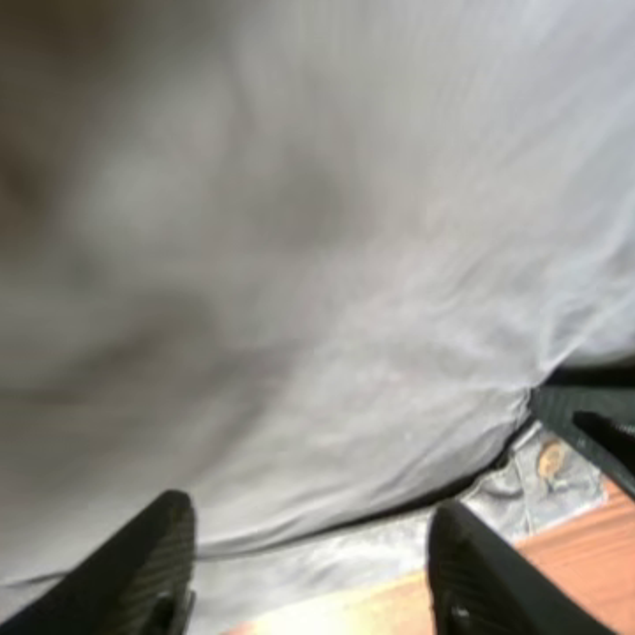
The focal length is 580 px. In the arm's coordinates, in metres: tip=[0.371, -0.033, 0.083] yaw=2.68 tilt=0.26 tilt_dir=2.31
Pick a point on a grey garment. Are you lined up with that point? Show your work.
Grey garment: pixel (256, 226)
Spot straight below the gripper: (238, 272)
Offset right in the picture ≈ 0.006 m
Offset up in the picture ≈ 0.014 m
Picture right, in the arm's axes = (cos(yaw), sin(yaw)) = (cos(2.68), sin(2.68)) = (-0.895, 0.445)
Picture up, in the arm's axes = (-sin(yaw), cos(yaw)) = (-0.445, -0.895)
Move = offset right · picture right + offset up · picture up = 0.006 · (-0.895, 0.445) + 0.014 · (-0.445, -0.895) = (-0.012, -0.010) m
Target = tip + move = (0.371, -0.033) + (-0.012, -0.010) = (0.359, -0.043) m
Length of the move = √((-0.012)² + (-0.010)²) = 0.016 m
Lined up (within 0.02 m)? 0.016 < 0.02, so yes
